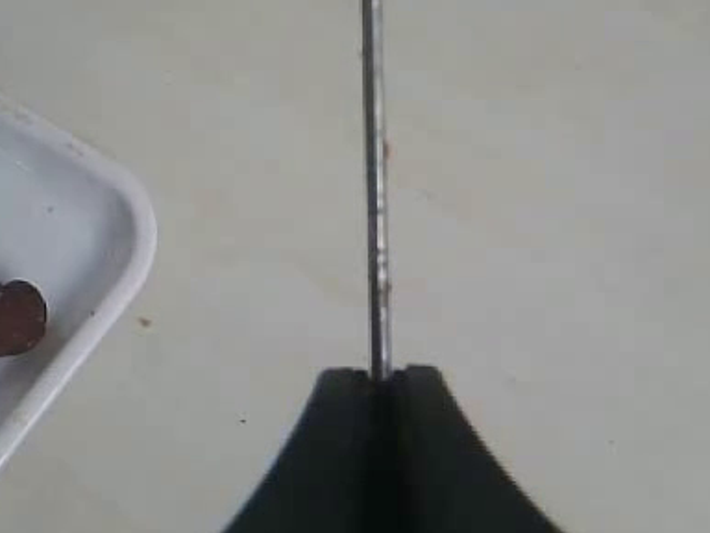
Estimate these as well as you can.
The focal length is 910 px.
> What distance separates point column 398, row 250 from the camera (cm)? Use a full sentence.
Looking through the camera, point column 398, row 250 is about 29.4 cm away.
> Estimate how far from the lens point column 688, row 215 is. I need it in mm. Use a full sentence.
Measured from the camera, point column 688, row 215 is 305 mm away.
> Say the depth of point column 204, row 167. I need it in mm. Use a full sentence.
From the viewpoint of this photo, point column 204, row 167 is 300 mm away.
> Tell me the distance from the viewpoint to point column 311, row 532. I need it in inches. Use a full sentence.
The range from the camera to point column 311, row 532 is 3.2 in.
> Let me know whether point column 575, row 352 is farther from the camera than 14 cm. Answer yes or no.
yes
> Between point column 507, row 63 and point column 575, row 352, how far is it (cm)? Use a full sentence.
The 3D distance between point column 575, row 352 and point column 507, row 63 comes to 10.7 cm.
